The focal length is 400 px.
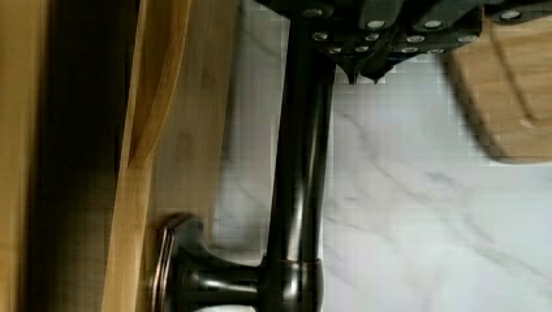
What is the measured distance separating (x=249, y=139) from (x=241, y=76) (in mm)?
39

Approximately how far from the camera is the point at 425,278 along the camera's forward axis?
234 mm

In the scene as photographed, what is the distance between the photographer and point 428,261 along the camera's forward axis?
0.23m

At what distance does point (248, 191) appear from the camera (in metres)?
0.23

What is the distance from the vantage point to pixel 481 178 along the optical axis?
0.24 meters

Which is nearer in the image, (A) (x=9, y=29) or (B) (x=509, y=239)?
(A) (x=9, y=29)

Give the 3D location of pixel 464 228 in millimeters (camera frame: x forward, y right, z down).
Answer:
(235, 106, 45)

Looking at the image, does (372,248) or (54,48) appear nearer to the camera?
(54,48)

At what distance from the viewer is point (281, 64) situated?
0.766 feet

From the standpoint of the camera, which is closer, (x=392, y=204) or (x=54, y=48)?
(x=54, y=48)

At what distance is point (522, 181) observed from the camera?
234 mm

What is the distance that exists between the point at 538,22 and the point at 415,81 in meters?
0.07

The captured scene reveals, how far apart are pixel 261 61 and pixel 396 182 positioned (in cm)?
10.7

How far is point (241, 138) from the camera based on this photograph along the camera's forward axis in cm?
23.0

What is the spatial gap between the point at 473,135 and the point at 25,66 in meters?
0.23

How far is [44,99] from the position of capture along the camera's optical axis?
0.460 feet

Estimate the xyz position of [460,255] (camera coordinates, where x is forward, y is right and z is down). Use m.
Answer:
(0.234, 0.103, 0.060)

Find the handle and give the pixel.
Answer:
(300, 169)
